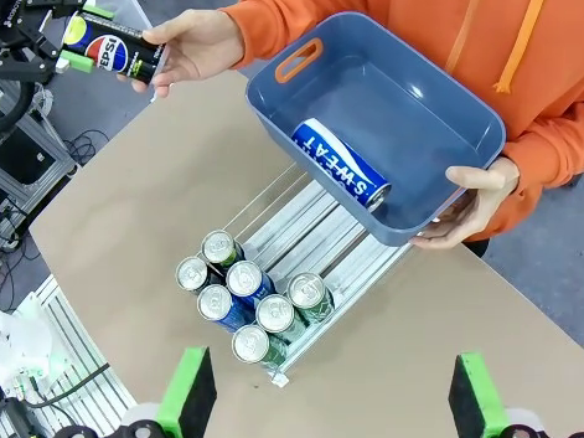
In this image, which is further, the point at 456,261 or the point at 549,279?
the point at 549,279

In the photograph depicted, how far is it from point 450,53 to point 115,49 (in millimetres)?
403

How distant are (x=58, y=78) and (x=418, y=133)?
2586 mm

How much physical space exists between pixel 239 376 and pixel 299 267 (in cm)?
21.0

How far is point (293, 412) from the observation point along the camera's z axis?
667mm

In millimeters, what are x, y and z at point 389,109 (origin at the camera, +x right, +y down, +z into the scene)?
(134, -152, 594)

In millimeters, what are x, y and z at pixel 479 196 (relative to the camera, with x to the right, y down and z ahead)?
(210, -26, 471)

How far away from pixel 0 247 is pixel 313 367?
6.209ft

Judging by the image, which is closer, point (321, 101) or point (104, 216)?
point (321, 101)

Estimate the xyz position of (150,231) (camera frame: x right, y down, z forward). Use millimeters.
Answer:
(-278, 23, 847)

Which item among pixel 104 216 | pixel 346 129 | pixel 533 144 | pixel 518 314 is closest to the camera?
pixel 533 144

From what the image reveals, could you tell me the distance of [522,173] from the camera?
0.47 m

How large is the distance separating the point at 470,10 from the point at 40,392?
43.38 inches

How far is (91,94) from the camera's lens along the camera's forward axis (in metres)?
2.29

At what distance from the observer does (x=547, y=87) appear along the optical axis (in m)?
0.45

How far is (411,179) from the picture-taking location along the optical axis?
55.2 centimetres

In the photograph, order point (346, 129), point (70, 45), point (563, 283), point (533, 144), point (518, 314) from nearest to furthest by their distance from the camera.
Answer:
1. point (70, 45)
2. point (533, 144)
3. point (346, 129)
4. point (518, 314)
5. point (563, 283)

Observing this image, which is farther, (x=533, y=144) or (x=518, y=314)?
(x=518, y=314)

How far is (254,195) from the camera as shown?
2.724 feet

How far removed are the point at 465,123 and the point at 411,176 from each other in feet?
0.33

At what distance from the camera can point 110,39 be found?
42.4cm

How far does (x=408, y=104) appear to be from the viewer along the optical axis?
0.59 meters

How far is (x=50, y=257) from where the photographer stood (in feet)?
2.87
